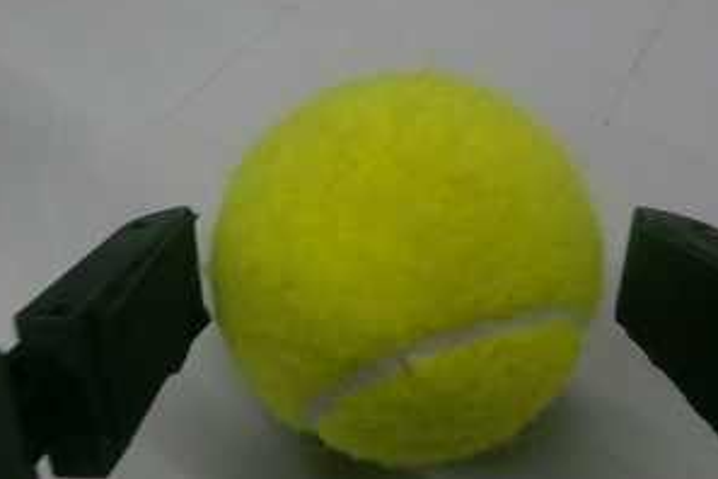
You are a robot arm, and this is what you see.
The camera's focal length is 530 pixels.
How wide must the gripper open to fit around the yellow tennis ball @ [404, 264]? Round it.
Approximately 6 cm.
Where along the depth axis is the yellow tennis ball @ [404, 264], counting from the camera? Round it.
Approximately 7 cm.
